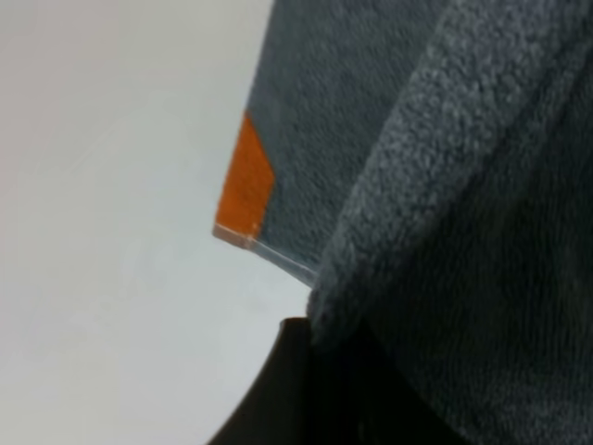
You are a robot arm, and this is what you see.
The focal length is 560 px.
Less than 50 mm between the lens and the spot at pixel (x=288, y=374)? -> No
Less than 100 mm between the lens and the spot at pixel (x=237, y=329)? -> No
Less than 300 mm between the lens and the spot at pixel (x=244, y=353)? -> Yes
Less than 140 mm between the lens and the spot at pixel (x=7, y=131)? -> No
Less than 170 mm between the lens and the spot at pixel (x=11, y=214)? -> No
